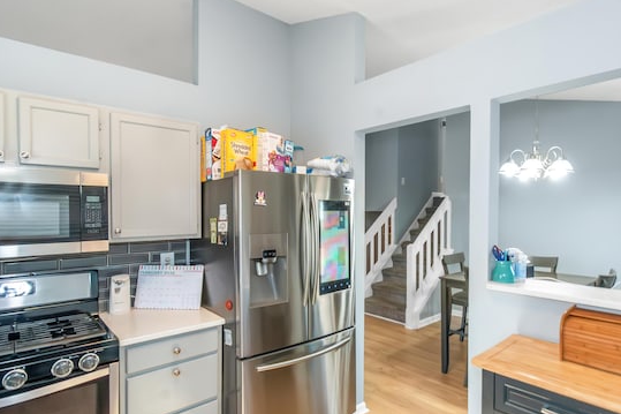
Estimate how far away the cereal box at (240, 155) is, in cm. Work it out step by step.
Edge pixels: (223, 128), (223, 176)
Physical size ≈ 30.0 cm
Size in pixels = 176 - 128 = 48 px
Focal length ≈ 360 px
Depth = focal length × physical size / size in pixels = 360 × 30.0 / 48 = 225.0 cm
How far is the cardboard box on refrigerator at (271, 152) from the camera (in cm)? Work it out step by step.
Edge pixels: (253, 150), (294, 150)
Physical size ≈ 26.6 cm
Size in pixels = 294 - 253 = 41 px
Depth = focal length × physical size / size in pixels = 360 × 26.6 / 41 = 233.6 cm
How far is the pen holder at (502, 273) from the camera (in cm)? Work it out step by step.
Edge pixels: (491, 272), (514, 272)
Physical size ≈ 12.2 cm
Size in pixels = 514 - 491 = 23 px
Depth = focal length × physical size / size in pixels = 360 × 12.2 / 23 = 191.0 cm
